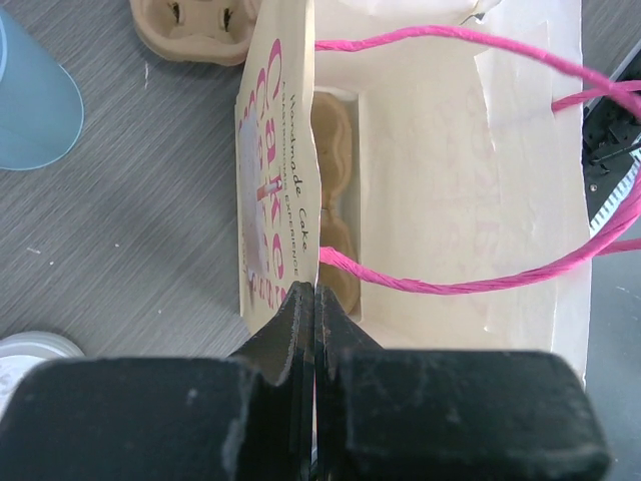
Input: Can you tell me the distance from the gripper's fingers to the brown pulp cup carrier at (185, 30)? Tell me briefly.
Output: 31.5 centimeters, roughly.
Input: closest to fingertips? the white sip lid / the bag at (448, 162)
Answer in a sentence.
Output: Closest is the bag.
